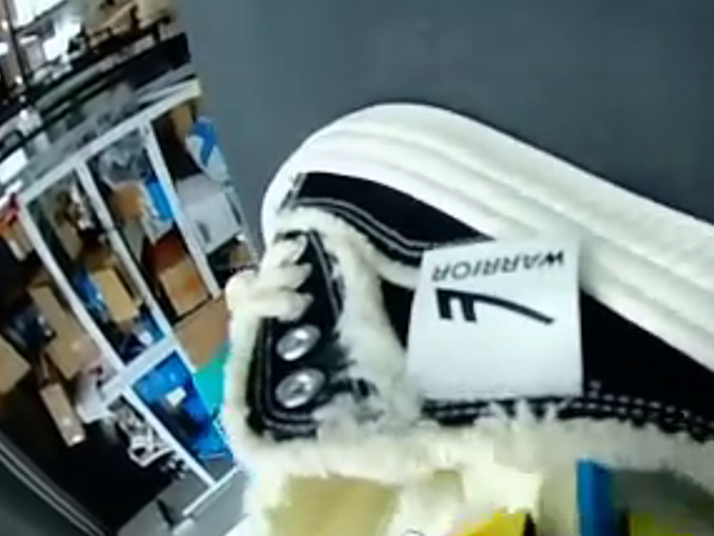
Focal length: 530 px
(1) Does the shoe seen at (685, 321) or the spot at (219, 106) sit farther from the camera?
Solution: spot at (219, 106)
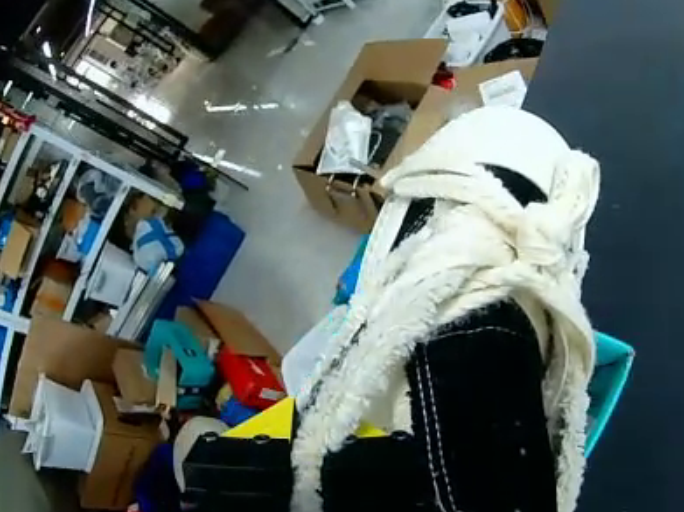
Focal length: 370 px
(2) Does the spot at (170, 228) or the spot at (364, 210) sit farther from the camera?
Solution: spot at (170, 228)
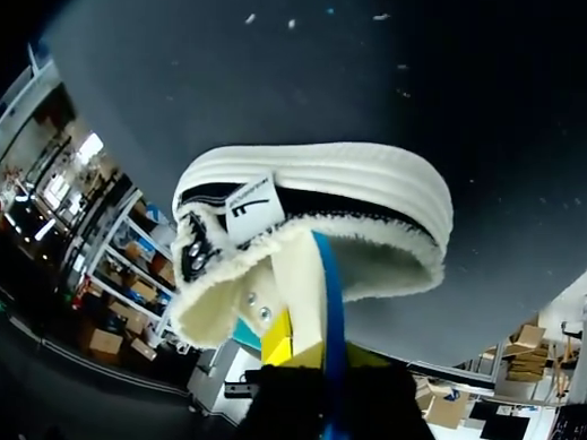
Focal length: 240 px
(3) Does the shoe seen at (327, 183) or the insole seen at (333, 303) sit farther from the camera?
Solution: shoe
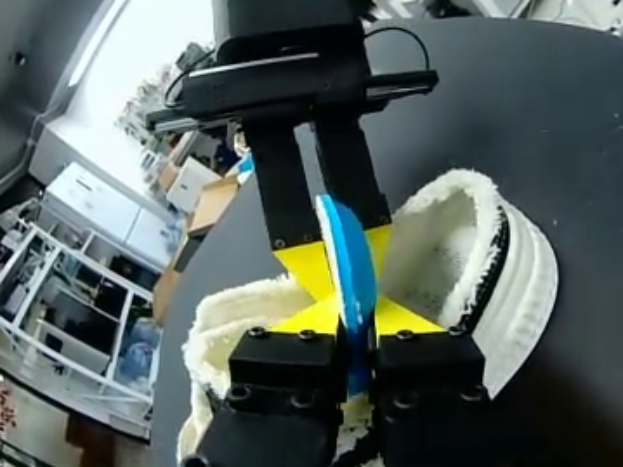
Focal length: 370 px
(4) Does the spot at (106, 318) or the insole seen at (347, 252) sit farther from the camera?
Solution: spot at (106, 318)
